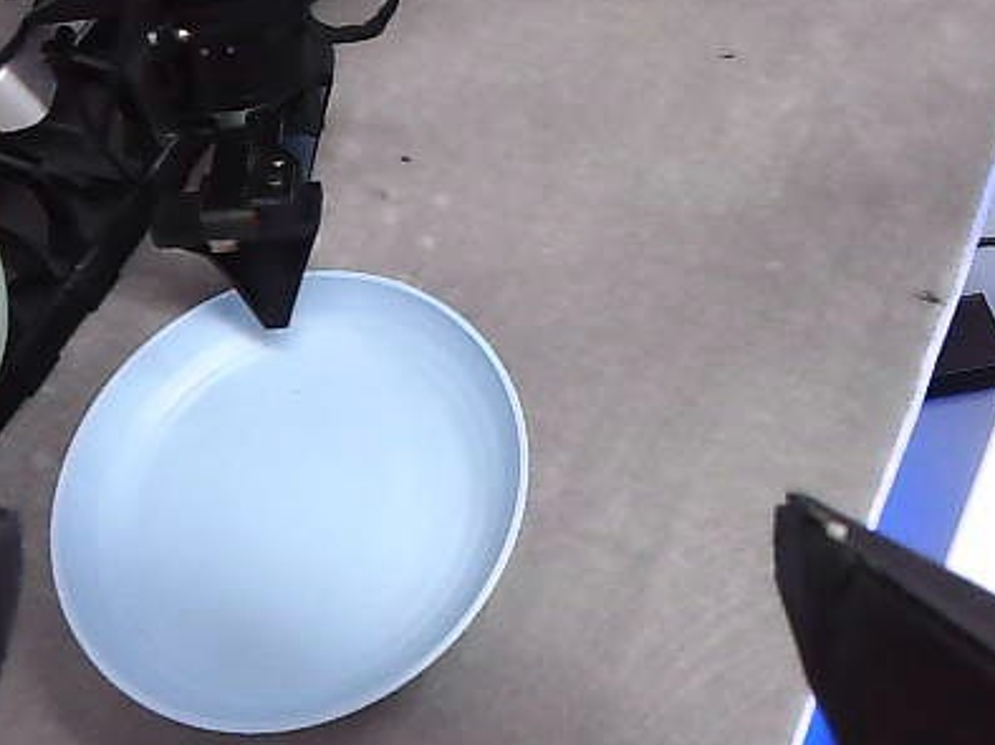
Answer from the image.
Depth-wise, along the approach, the blue plate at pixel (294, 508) lies in front of the fingers by 31 centimeters.
To line up with the blue plate, the gripper must shift left.
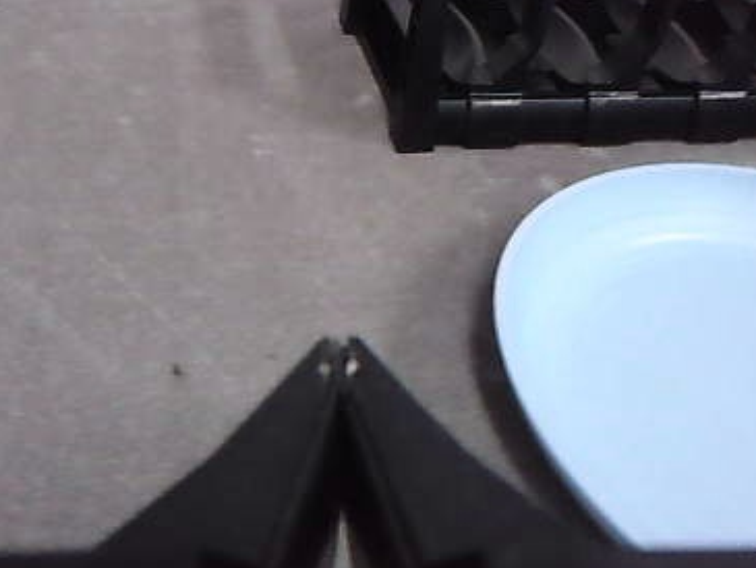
Depth-wise, along the approach, the blue plate at pixel (750, 374) lies in front of the fingers by 14 centimeters.
To line up with the blue plate at pixel (750, 374), the gripper must shift right.
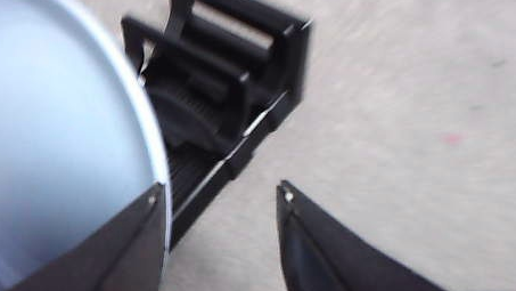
Depth-wise, along the approach, the blue plate at pixel (19, 122) lies in front of the fingers by 14 centimeters.
To line up with the blue plate at pixel (19, 122), the gripper must shift left.
